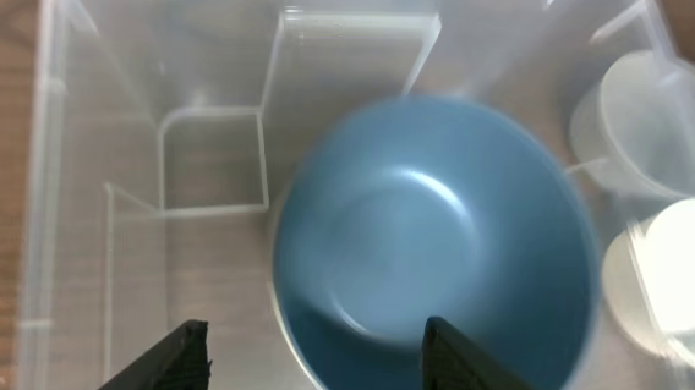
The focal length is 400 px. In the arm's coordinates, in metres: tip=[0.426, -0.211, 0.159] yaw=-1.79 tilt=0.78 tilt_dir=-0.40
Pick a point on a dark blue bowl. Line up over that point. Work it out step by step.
Dark blue bowl: pixel (434, 228)
Spot straight below the gripper: (256, 329)
Gap right in the picture ≈ 0.108 m
Gap up in the picture ≈ 0.063 m
Picture right, in the arm's axes = (cos(yaw), sin(yaw)) = (cos(-1.79), sin(-1.79)) = (-0.217, -0.976)
Picture up, in the arm's axes = (-sin(yaw), cos(yaw)) = (0.976, -0.217)
Move = gap right × picture right + gap up × picture up = 0.108 × (-0.217, -0.976) + 0.063 × (0.976, -0.217) = (0.038, -0.119) m
Goal = tip + move = (0.426, -0.211) + (0.038, -0.119) = (0.464, -0.330) m
Length of the move = √(0.038² + (-0.119)²) = 0.125 m
Already lined up (within 0.02 m)? 0.125 ≥ 0.02, so no
